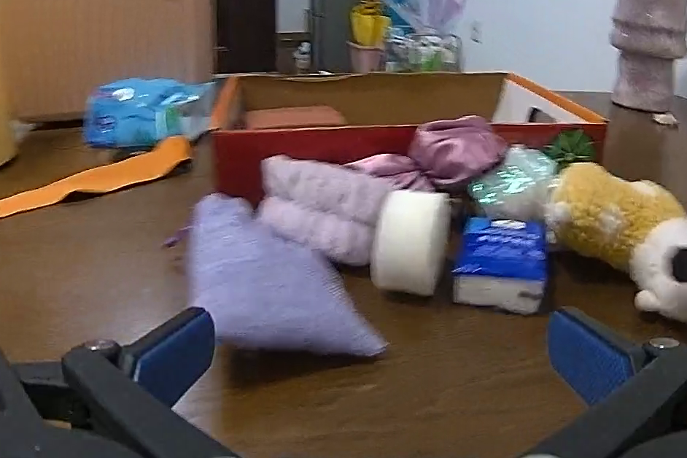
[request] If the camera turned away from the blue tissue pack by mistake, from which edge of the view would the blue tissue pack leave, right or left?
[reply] right
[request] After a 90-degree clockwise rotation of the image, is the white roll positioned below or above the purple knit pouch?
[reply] below
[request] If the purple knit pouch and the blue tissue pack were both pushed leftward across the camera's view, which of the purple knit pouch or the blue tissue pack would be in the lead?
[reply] the purple knit pouch
